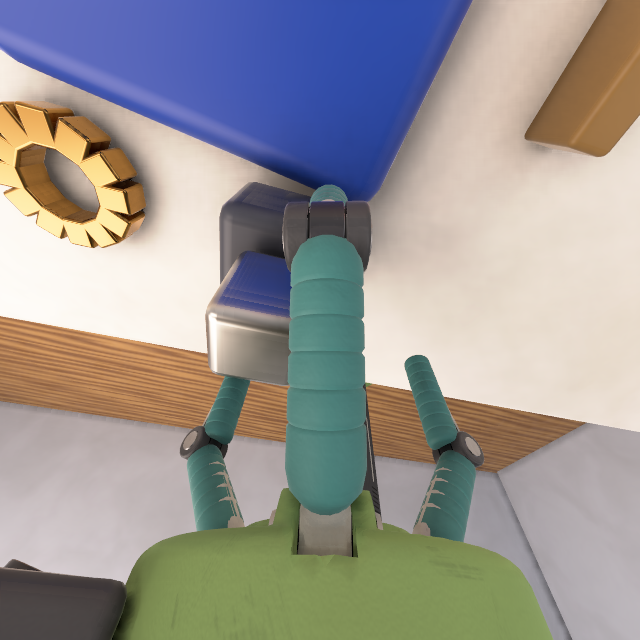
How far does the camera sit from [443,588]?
0.107 feet

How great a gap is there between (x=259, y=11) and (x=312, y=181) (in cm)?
5.8

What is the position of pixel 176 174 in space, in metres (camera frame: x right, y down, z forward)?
(-0.086, -0.087, 0.153)

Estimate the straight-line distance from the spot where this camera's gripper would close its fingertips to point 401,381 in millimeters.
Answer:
174

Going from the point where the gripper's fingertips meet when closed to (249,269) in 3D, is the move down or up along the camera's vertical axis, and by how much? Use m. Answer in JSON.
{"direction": "up", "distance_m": 0.020}

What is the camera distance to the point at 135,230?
0.170 meters

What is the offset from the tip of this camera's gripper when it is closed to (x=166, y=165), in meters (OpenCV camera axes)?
(-0.095, -0.092, 0.018)

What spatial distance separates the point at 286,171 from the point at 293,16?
0.050 meters

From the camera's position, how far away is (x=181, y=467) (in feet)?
5.814

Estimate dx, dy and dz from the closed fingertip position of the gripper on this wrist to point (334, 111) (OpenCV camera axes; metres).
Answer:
(0.001, -0.089, -0.024)

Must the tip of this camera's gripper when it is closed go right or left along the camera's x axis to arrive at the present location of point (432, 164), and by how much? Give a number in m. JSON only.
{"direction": "right", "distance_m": 0.059}

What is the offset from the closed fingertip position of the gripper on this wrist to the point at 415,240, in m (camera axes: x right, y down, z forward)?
(0.060, -0.055, 0.041)

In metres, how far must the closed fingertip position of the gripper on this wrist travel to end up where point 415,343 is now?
0.134

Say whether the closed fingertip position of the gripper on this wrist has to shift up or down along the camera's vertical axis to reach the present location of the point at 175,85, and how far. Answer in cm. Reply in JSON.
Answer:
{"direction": "up", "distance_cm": 9.7}

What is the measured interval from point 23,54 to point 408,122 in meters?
0.159

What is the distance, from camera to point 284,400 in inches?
66.04

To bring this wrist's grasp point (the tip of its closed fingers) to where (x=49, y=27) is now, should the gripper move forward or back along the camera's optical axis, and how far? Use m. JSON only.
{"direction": "back", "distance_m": 0.037}

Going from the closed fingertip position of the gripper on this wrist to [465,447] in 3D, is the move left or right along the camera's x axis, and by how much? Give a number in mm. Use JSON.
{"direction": "right", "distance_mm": 55}

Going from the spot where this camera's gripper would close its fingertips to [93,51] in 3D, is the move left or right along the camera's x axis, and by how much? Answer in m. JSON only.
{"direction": "left", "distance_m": 0.093}

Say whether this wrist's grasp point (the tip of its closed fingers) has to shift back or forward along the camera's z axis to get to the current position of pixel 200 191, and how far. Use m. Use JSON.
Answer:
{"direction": "forward", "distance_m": 0.026}
